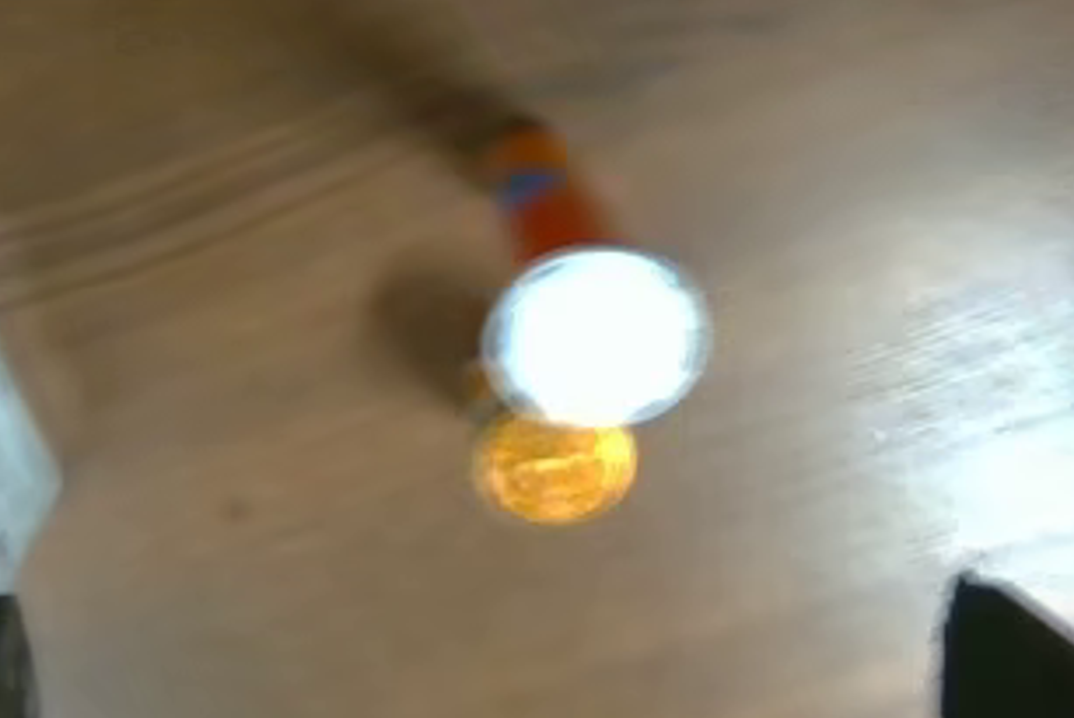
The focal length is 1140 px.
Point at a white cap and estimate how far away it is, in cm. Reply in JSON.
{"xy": [599, 327], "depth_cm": 20.5}
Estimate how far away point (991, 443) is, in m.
0.364
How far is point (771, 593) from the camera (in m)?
0.379
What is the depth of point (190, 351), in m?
0.351
